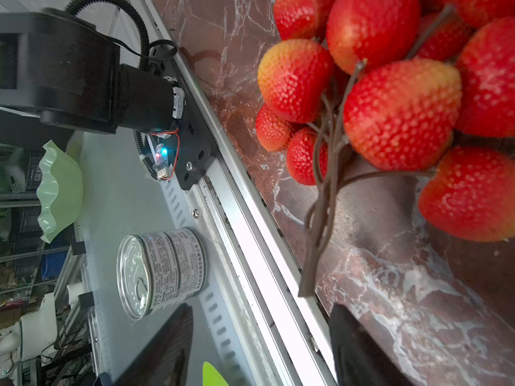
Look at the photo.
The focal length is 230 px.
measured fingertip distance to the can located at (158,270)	15 centimeters
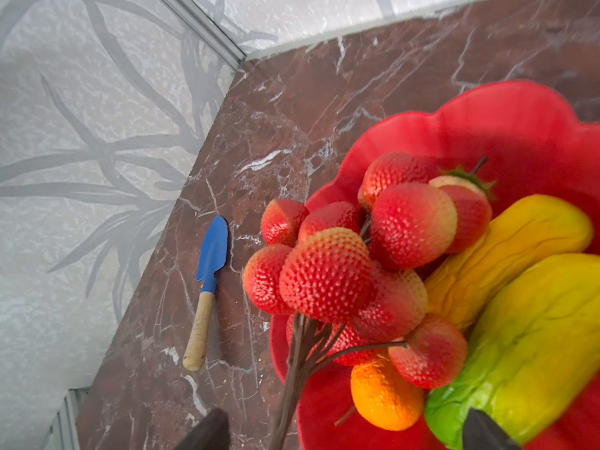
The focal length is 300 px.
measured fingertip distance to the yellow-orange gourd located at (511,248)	13 centimeters
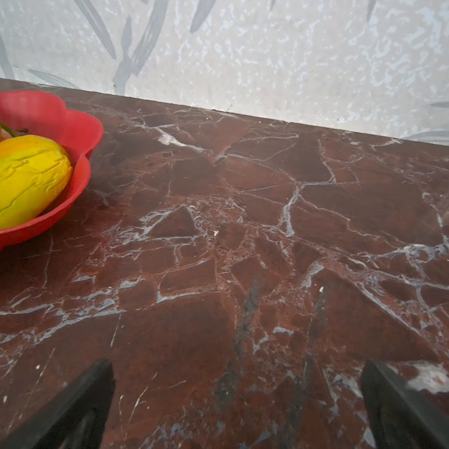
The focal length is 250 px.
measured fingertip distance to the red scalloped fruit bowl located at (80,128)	26 centimeters
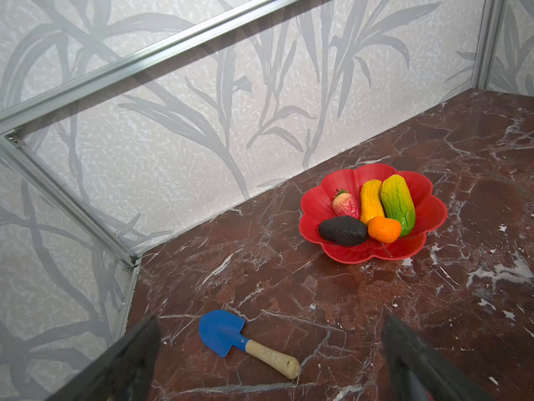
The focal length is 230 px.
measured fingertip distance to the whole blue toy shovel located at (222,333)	35 centimeters
